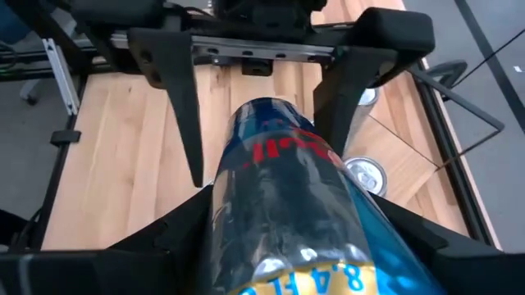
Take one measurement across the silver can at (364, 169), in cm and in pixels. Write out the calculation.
Actual span: about 5.1 cm
Opposite edges: (352, 157), (385, 190)
Apparent span = sqrt((385 - 352)^2 + (190 - 157)^2) = 47 px
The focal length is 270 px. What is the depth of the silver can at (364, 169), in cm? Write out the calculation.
Distance from the camera = focal length * actual span / apparent span = 270 * 5.1 / 47 = 29.3 cm
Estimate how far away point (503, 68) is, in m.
1.549
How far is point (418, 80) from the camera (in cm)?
53.6
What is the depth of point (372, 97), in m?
0.336
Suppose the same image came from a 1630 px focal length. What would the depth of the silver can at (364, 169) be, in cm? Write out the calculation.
Distance from the camera = focal length * actual span / apparent span = 1630 * 5.1 / 47 = 176.9 cm
